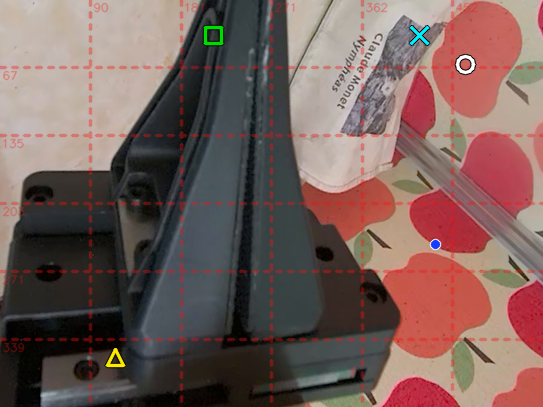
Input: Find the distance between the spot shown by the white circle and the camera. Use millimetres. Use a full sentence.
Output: The depth of the spot shown by the white circle is 846 mm.
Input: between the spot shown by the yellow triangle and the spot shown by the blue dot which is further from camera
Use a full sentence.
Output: Comparing the spot shown by the yellow triangle with the spot shown by the blue dot, the object at greater depth is the spot shown by the blue dot.
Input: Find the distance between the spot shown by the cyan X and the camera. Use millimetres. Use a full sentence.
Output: The estimated depth of the spot shown by the cyan X from the camera is 638 mm.
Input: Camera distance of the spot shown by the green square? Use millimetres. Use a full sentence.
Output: The estimated depth of the spot shown by the green square from the camera is 107 mm.
